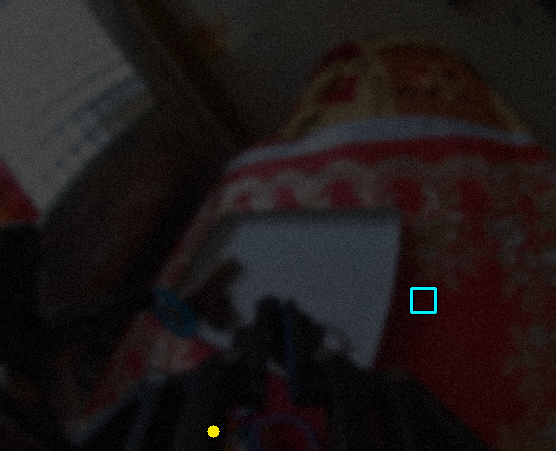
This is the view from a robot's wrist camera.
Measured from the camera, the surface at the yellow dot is 0.044 meters away.
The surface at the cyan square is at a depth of 0.219 meters.
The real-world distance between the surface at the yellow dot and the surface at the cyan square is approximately 0.250 meters.
